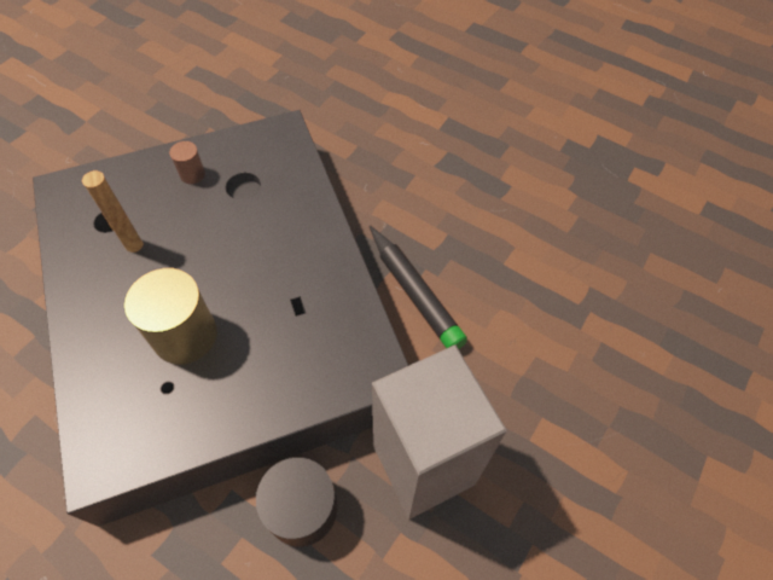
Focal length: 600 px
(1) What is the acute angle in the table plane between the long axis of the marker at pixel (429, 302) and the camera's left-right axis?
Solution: Around 58 deg
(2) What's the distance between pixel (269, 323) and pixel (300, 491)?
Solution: Around 7.7 centimetres
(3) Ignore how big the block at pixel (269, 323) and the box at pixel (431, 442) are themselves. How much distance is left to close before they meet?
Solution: Around 0.7 centimetres
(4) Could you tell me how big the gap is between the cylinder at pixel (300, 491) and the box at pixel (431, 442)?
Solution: Around 2.5 centimetres
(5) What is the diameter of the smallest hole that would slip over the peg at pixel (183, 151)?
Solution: Around 1.4 centimetres
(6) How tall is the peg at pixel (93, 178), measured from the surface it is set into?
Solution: Around 5.0 centimetres
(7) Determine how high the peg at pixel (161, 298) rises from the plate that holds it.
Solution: Around 3.4 centimetres
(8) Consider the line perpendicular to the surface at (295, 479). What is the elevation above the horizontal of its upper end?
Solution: Around 90 deg
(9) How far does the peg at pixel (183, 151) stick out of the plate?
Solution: Around 1.8 centimetres
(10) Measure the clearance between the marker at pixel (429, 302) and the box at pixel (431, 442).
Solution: Around 3.4 centimetres
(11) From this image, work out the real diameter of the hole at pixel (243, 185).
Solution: Around 1.9 centimetres
